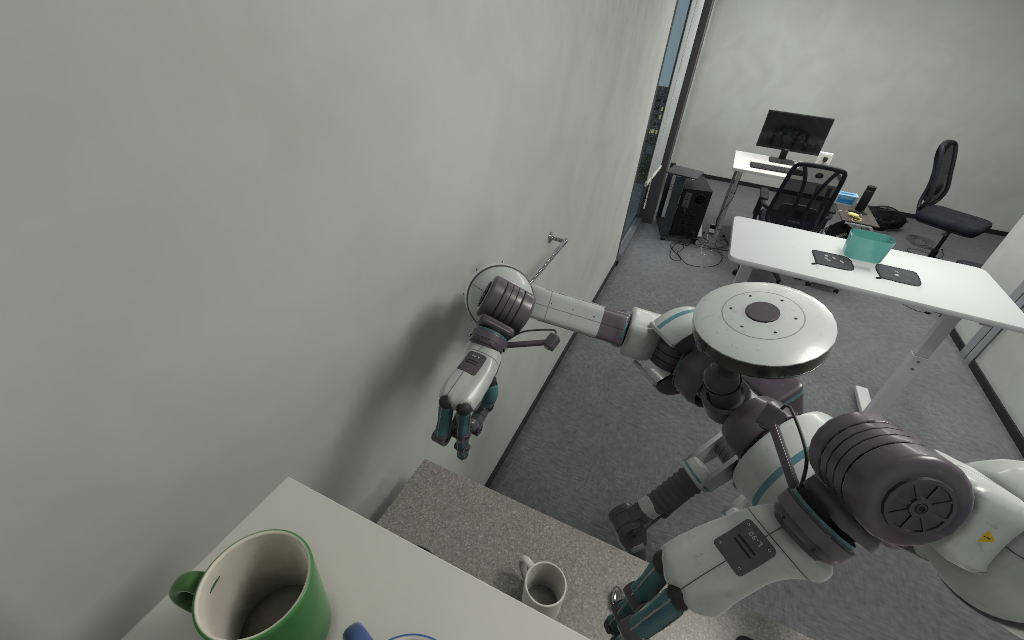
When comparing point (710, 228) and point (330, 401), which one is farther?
point (710, 228)

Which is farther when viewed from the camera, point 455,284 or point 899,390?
point 899,390

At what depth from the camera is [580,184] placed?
6.496 feet

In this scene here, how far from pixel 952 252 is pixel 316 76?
6446mm

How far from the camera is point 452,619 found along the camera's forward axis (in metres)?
0.396

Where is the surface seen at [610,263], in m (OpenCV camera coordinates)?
(0.822, -0.472, 3.666)

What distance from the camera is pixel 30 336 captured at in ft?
1.274

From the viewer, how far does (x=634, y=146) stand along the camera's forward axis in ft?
9.840

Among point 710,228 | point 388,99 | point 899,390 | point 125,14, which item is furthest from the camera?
point 710,228

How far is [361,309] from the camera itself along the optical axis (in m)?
0.806

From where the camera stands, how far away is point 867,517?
1.110 feet

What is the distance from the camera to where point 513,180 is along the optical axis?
126.9 cm

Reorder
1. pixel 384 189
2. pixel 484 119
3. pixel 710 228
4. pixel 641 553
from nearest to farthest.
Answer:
1. pixel 384 189
2. pixel 484 119
3. pixel 641 553
4. pixel 710 228

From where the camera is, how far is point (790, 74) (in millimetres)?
5215

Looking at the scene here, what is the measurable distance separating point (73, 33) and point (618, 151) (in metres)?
2.509

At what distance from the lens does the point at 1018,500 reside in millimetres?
333

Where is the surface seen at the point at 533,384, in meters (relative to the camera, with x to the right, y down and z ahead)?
(0.115, 0.345, 2.347)

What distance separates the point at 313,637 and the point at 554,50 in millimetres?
1396

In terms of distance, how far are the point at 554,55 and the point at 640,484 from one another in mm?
1875

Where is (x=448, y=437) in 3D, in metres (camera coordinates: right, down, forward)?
(-0.099, 0.183, 0.683)

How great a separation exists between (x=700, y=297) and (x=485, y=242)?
9.440 feet

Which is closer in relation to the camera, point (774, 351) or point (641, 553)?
point (774, 351)

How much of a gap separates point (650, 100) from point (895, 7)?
384.2cm
